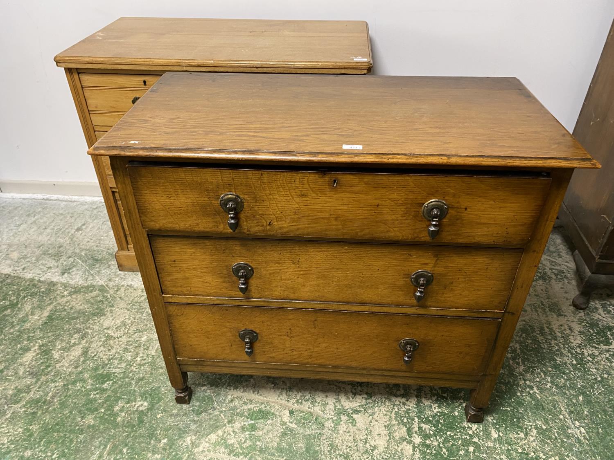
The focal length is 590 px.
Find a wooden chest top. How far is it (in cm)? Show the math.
Position in the image: (344, 120)
Edge pixels: (97, 142), (583, 149)
Span in the image = √((583 − 97)² + (149 − 142)²) = 486 px
Real span ≈ 97.3 cm
Depth = focal length × real span / span in the image = 590 × 97.3 / 486 = 118.1 cm
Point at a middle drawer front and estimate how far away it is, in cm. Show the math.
Position in the image: (337, 272)
Edge pixels: (156, 262), (512, 278)
Span in the image = √((512 − 156)² + (278 − 262)²) = 356 px
Real span ≈ 74.8 cm
Depth = focal length × real span / span in the image = 590 × 74.8 / 356 = 124.0 cm
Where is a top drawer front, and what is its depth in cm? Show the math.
Position in the image: (340, 205)
Edge pixels: (134, 196), (540, 211)
Span in the image = √((540 − 134)² + (211 − 196)²) = 406 px
Real span ≈ 77.6 cm
Depth = focal length × real span / span in the image = 590 × 77.6 / 406 = 112.8 cm
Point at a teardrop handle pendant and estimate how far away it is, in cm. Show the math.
Position in the image: (434, 215)
Edge pixels: (432, 239), (436, 200)
Span in the image = √((436 − 432)² + (239 − 200)²) = 39 px
Real span ≈ 7.5 cm
Depth = focal length × real span / span in the image = 590 × 7.5 / 39 = 113.5 cm
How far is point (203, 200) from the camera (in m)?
1.149
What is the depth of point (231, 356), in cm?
141.6
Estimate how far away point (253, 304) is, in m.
1.315
